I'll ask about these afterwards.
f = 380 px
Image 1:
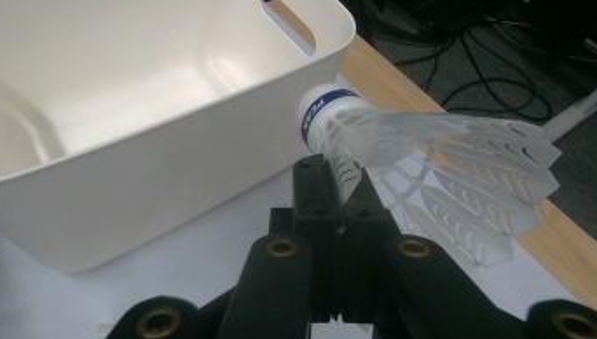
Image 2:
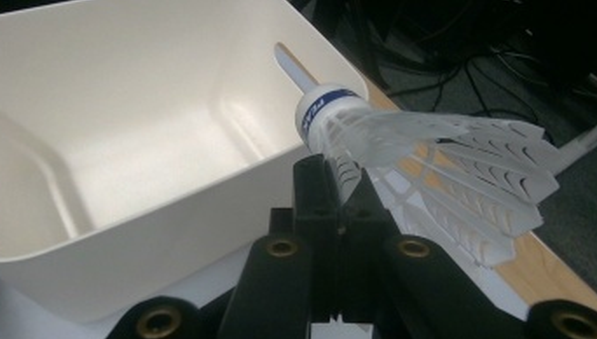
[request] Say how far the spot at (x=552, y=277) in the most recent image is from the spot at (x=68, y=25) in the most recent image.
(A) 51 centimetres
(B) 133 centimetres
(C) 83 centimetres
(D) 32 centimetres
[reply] A
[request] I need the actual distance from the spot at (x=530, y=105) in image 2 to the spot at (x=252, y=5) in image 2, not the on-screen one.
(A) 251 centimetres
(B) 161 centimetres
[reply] B
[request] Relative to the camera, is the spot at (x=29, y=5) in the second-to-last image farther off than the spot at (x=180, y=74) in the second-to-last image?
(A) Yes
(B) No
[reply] B
